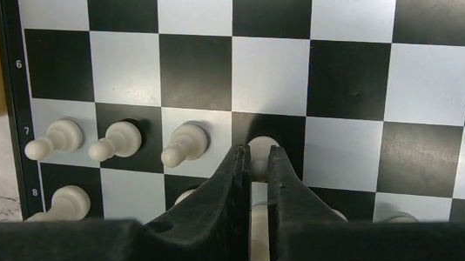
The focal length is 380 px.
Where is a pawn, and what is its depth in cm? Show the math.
Location: (119, 143)
Opposite edges: (111, 125), (116, 155)
Apparent size = √((116 − 111)² + (155 − 125)²) = 30 px
Real size ≈ 1.3 cm
Distance from the camera = focal length × real size / apparent size = 380 × 1.3 / 30 = 16.5 cm
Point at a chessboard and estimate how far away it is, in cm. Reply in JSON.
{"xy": [399, 30], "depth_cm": 14.4}
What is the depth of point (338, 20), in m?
0.146
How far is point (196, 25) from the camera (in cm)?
15.3
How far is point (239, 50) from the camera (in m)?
0.153
